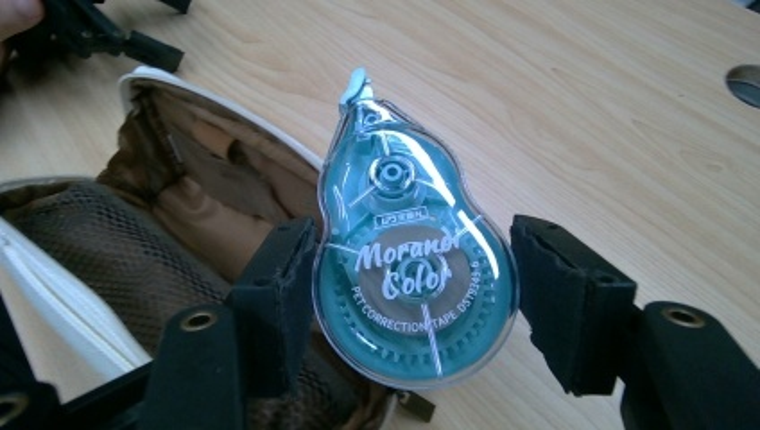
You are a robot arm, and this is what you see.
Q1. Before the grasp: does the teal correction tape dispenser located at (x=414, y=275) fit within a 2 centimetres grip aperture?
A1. Nope.

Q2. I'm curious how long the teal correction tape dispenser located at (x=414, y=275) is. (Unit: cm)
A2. That's around 6 centimetres.

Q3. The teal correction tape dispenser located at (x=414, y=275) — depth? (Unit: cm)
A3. Roughly 8 centimetres from the viewpoint.

